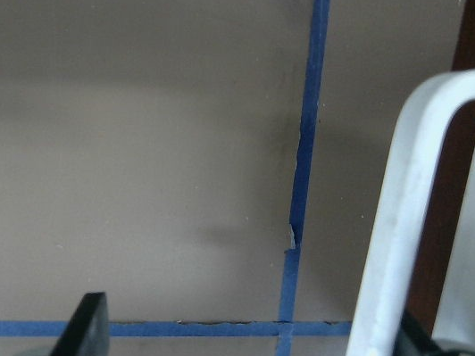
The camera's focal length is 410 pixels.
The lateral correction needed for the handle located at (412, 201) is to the right.
